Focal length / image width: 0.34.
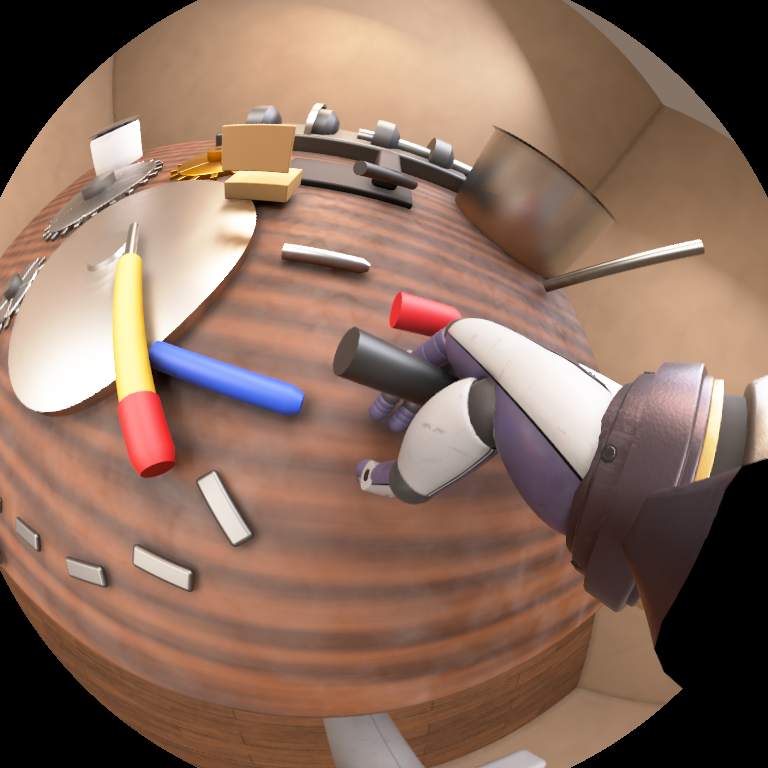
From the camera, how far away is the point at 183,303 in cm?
17.9

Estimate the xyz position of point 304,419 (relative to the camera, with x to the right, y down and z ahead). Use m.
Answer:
(-0.062, 0.027, 0.191)

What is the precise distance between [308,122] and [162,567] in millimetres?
806

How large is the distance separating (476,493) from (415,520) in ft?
0.21

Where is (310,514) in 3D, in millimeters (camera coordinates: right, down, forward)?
(-53, 93, 163)

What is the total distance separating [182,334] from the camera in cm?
18.1

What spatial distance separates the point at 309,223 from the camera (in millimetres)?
297

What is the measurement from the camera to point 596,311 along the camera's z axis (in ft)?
5.06

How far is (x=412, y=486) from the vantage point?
10.0 centimetres

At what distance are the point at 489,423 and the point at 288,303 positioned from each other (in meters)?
0.22

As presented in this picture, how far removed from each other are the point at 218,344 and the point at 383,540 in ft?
0.69

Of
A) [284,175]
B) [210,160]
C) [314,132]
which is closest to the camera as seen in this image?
[284,175]

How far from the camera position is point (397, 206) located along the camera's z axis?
1.281ft

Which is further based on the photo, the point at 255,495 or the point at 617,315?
the point at 617,315

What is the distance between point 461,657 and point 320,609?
0.15 meters

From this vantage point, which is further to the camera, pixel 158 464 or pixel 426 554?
pixel 426 554

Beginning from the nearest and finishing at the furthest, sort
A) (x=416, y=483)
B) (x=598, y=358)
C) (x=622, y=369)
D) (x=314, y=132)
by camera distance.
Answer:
(x=416, y=483), (x=314, y=132), (x=622, y=369), (x=598, y=358)

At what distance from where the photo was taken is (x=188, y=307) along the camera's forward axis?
0.18 meters

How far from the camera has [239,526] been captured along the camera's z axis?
0.444ft

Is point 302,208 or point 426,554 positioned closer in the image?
point 426,554

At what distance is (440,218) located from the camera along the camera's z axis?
41.9 centimetres

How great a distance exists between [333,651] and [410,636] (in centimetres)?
6.3

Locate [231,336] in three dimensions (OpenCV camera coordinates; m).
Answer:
(-0.136, -0.042, 0.199)
